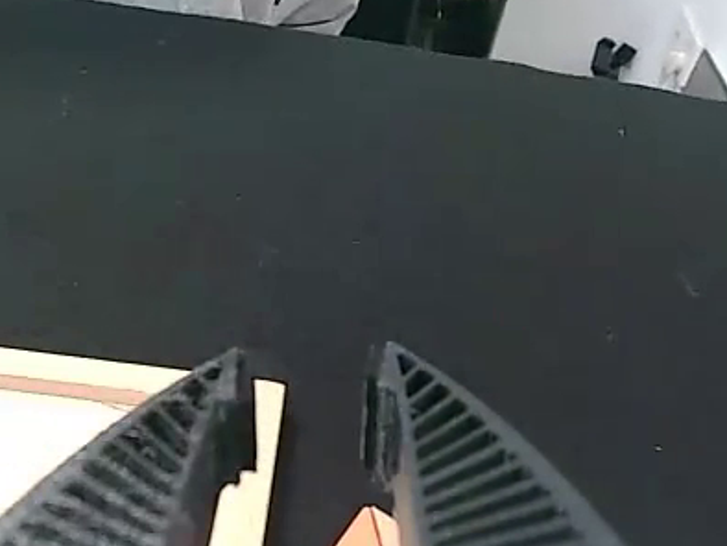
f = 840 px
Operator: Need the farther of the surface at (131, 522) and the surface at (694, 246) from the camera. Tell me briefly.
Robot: Probably the surface at (694, 246).
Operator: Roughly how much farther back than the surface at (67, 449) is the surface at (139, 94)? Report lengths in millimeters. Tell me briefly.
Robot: About 123 mm.
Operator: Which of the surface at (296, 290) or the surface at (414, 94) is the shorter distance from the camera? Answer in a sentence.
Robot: The surface at (296, 290) is nearer.
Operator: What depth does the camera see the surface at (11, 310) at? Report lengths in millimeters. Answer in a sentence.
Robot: It's 266 mm away.
